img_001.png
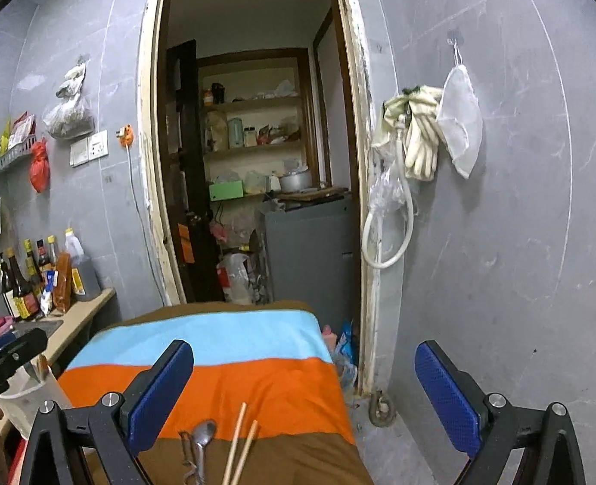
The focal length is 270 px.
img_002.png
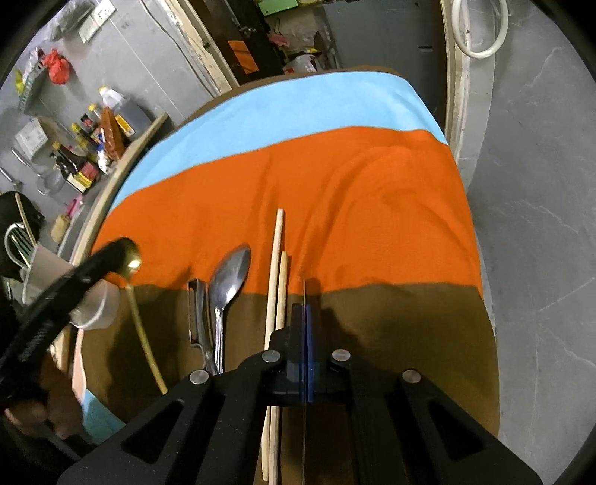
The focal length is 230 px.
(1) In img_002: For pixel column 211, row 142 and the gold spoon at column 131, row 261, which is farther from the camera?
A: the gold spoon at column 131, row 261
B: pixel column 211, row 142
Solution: B
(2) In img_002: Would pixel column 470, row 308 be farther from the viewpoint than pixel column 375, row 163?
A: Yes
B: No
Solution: B
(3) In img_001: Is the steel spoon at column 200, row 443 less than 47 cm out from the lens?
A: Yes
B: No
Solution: A
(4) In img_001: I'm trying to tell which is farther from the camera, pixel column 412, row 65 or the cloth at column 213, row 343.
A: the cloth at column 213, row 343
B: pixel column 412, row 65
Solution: B
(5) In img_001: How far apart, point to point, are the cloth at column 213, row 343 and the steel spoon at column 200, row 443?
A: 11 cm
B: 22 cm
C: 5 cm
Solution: B
